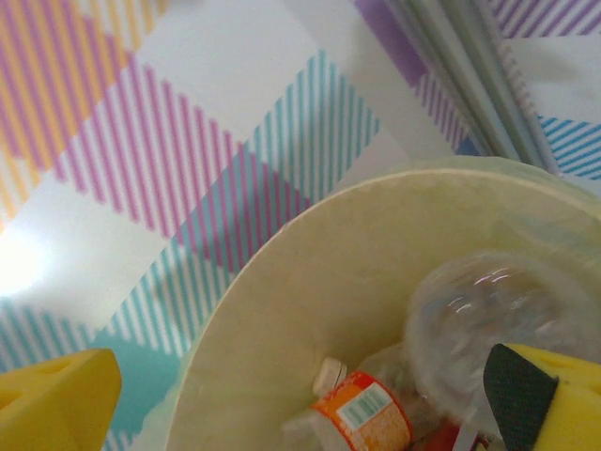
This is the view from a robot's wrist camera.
Query: If a robot misplaced the orange-labelled bottle seen at (362, 413) onto the metal frame post seen at (470, 75)'s location, which direction in the image fixes it, left or right?
Result: Left
Query: If y grows downward from the top of the photo, does the orange-labelled bottle seen at (362, 413) have a smaller y than the metal frame post seen at (470, 75)?
Result: No
Query: If the orange-labelled bottle seen at (362, 413) and the metal frame post seen at (470, 75) swapped places, which way would the metal frame post seen at (470, 75) have to move across the image, right or left?
Result: Left
Query: If you pan a magnifier upward starting at the photo's bottom edge, which of the orange-labelled bottle seen at (362, 413) or the metal frame post seen at (470, 75) does it pass over first?
Result: The orange-labelled bottle
